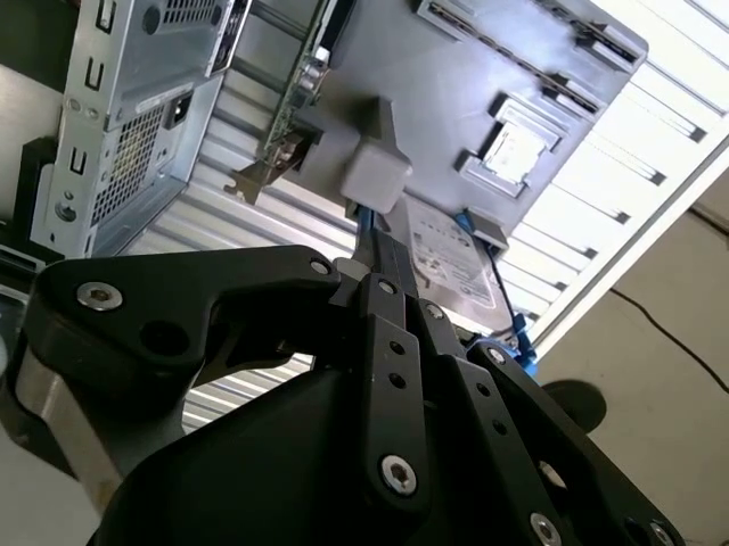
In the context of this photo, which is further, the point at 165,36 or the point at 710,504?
the point at 710,504

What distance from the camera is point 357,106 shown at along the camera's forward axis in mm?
329

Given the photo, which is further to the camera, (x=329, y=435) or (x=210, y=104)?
(x=210, y=104)

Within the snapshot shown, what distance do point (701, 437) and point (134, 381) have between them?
2.269 metres

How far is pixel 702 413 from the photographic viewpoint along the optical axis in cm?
168.7

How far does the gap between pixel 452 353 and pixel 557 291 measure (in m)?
0.352

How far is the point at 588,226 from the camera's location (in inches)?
15.21

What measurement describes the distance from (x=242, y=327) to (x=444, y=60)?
0.281 m

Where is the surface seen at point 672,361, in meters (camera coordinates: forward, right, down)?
(1.546, 1.072, 0.309)

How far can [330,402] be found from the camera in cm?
8.0

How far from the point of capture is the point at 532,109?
1.074ft

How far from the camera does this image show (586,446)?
95 millimetres

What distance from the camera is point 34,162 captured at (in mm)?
189

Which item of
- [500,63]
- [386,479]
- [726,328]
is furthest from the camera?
[726,328]

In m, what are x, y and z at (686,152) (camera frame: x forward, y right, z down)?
(0.352, 0.255, -0.094)

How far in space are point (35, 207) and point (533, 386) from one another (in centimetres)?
21.5

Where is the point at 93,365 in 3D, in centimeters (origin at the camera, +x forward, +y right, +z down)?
(6.5, -3.9, 1.4)

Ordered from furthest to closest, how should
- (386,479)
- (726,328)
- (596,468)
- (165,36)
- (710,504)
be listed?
1. (710,504)
2. (726,328)
3. (165,36)
4. (596,468)
5. (386,479)

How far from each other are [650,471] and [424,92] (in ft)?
7.115

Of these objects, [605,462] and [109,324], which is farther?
[605,462]

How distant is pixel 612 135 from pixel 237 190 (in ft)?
0.939

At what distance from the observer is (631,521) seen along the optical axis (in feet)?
0.256

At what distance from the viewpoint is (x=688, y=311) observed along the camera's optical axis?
4.671 feet
